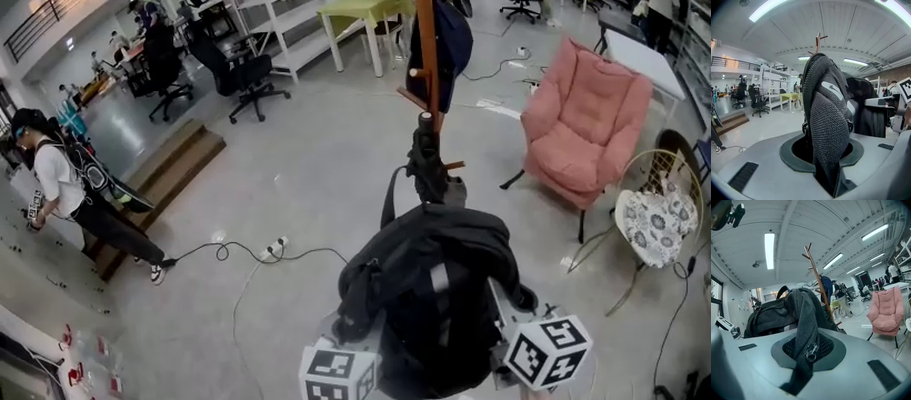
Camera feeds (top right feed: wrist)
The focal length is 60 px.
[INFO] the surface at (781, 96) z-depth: 2.73 meters.
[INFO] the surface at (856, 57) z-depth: 1.95 meters.
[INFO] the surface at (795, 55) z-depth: 2.72 meters.
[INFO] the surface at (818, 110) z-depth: 0.06 meters.
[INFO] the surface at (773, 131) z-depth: 1.35 meters.
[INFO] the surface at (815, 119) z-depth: 0.06 meters.
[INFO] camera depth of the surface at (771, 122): 1.74 meters.
